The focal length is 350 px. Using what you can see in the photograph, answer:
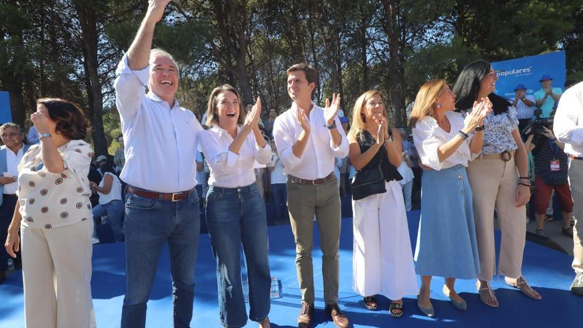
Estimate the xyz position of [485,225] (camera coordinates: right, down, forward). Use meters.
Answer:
(1.51, 0.48, 2.71)

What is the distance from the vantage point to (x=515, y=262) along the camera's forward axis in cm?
279

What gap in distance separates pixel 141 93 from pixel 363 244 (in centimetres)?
186

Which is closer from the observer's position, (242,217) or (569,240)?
(242,217)

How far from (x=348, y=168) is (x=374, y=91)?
15.6 ft

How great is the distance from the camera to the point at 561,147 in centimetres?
433

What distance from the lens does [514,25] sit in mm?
10473

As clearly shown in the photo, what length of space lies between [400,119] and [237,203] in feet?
33.1

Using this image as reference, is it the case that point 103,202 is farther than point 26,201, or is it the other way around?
point 103,202

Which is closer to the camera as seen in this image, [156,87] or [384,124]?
[156,87]

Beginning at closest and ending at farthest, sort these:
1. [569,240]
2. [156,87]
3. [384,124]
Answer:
[156,87] → [384,124] → [569,240]

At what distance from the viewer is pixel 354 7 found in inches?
440

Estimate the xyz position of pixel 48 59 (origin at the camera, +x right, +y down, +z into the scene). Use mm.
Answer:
(-6195, -2657, 8923)

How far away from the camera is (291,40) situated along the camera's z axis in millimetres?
13945

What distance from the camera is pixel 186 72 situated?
12.2m

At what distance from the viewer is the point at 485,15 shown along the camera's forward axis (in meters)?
11.4

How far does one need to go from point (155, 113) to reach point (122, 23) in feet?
25.8

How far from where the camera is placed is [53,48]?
10.9 meters

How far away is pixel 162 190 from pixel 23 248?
101cm

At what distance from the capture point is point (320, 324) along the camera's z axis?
8.43 ft

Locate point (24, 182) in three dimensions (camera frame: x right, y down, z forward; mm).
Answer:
(-1608, 114, 2112)

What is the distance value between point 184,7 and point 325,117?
11.7 meters

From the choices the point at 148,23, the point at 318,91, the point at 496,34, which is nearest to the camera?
the point at 148,23
